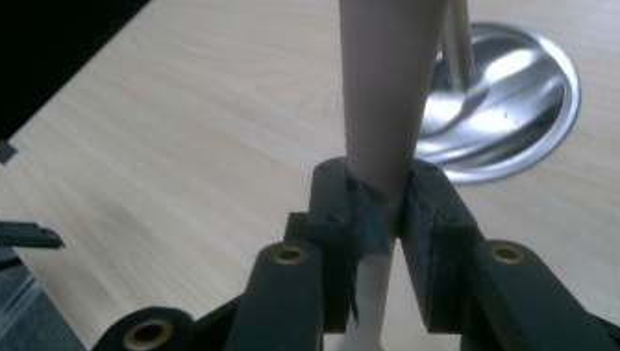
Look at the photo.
> Could you estimate how far the point at 49,254 is from the camera? Report lengths in millimetres. Answer in a sentence.
The depth is 368 mm.
> Okay, how far behind the point at 408,139 does the point at 178,242 sit? Report lengths in millimetres. Tell me briefly.
by 239 mm
> Which is further into the scene, the point at 108,204 or the point at 359,139? Answer in a sentence.
The point at 108,204 is the more distant one.
